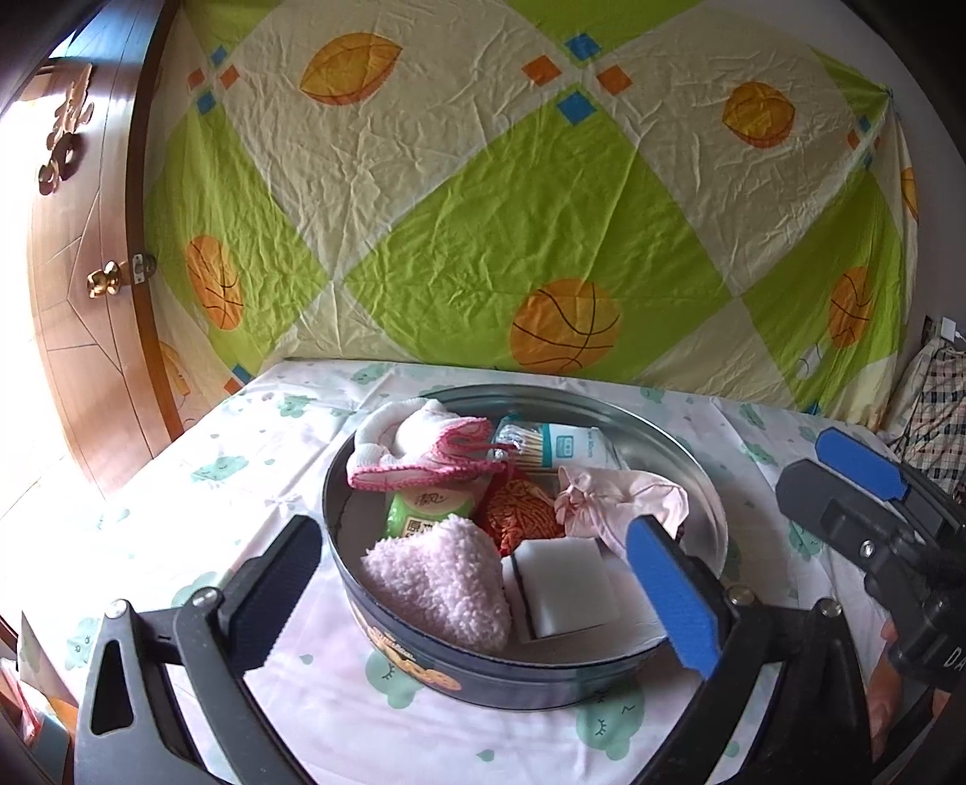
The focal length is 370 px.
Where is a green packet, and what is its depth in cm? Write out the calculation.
Location: (417, 511)
Opposite edges: (388, 515), (475, 504)
Size in pixels = √((475 - 388)² + (515 - 504)²) = 88 px
True size ≈ 5.4 cm
Depth = focal length × true size / size in pixels = 370 × 5.4 / 88 = 22.7 cm
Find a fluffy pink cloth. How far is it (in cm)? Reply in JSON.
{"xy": [441, 579], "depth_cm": 15.3}
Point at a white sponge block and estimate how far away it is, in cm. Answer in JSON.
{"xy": [558, 587], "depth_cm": 17.2}
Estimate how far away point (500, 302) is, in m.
0.46
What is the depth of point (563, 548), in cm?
19.2
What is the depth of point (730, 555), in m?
0.24
